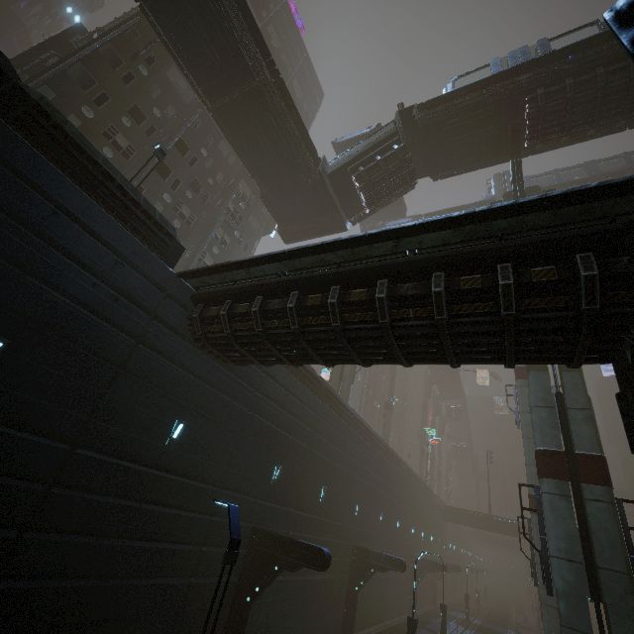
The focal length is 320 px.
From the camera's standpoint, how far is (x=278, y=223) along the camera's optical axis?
90.4 feet

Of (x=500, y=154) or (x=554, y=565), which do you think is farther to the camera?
(x=500, y=154)

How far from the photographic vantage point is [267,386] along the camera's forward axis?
15.3 m

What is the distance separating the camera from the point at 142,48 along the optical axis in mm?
20750

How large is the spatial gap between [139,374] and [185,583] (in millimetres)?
7383

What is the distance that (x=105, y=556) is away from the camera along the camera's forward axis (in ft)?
28.6

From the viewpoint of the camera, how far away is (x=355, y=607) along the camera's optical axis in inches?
800

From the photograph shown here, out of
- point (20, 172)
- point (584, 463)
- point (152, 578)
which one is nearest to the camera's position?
point (20, 172)

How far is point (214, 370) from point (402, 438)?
66.8m

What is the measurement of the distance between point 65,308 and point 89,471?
173 inches

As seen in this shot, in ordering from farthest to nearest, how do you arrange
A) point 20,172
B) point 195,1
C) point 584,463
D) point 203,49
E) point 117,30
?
point 117,30 → point 203,49 → point 195,1 → point 584,463 → point 20,172

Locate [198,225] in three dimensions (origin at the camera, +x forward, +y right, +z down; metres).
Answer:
(25.98, -9.70, -7.51)

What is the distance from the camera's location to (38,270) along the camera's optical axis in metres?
7.87

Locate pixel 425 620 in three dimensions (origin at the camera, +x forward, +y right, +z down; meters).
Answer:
(31.27, 10.70, 29.95)

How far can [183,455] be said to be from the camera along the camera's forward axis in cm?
1130

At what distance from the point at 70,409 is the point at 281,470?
33.7 ft

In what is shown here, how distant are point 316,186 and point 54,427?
21061 mm

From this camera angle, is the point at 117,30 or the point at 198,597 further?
the point at 117,30

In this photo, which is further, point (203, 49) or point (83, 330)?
point (203, 49)

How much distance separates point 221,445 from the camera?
42.1 feet

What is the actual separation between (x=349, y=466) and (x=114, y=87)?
2926cm

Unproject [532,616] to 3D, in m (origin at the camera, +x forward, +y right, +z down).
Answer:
(58.25, 39.59, 55.06)

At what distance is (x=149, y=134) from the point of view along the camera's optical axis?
2350cm
